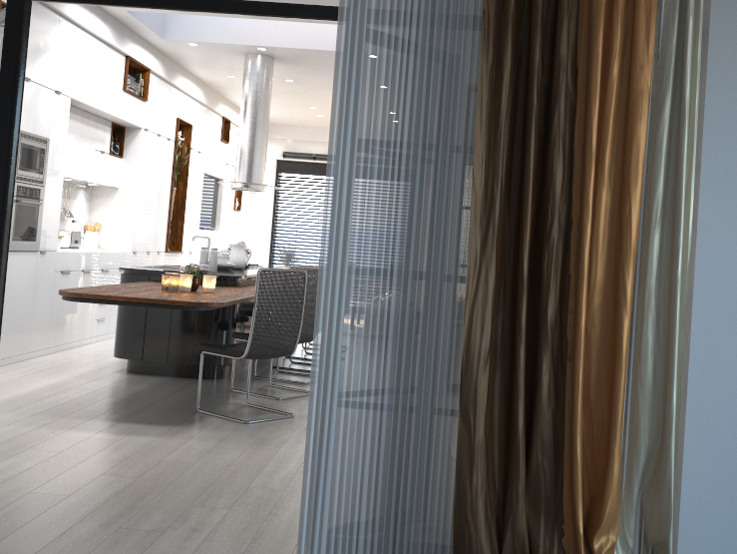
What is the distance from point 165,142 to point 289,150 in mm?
5171

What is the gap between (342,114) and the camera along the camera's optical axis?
3.24 meters

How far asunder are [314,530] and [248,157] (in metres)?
7.36

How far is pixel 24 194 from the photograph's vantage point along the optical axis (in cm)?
760

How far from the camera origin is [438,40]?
3.23m

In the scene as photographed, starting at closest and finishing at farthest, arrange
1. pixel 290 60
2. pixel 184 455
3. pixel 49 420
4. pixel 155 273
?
pixel 184 455, pixel 49 420, pixel 155 273, pixel 290 60

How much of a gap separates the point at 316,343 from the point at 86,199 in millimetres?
7655

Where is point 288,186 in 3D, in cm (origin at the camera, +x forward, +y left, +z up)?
(1657, 149, 170)

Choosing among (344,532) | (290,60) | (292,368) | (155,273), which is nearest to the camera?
(344,532)

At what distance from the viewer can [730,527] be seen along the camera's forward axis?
3211mm

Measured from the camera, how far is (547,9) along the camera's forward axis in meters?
3.14

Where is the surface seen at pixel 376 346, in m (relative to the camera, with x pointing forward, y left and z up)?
(3.24, -0.03, -0.25)

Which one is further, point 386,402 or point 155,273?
point 155,273

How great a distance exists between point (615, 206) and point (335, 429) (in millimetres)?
1300

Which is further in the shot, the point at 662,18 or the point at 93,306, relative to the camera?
the point at 93,306

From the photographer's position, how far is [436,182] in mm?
3240

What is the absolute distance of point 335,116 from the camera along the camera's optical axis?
3239 millimetres

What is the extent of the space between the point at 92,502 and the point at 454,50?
2492 millimetres

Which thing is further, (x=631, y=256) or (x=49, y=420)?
(x=49, y=420)

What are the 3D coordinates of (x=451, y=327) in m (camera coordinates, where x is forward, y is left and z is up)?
(3.22, -0.30, -0.18)

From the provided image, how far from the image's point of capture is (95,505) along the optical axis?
396 centimetres

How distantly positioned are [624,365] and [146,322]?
5.16 m

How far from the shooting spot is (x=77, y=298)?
5.54 meters
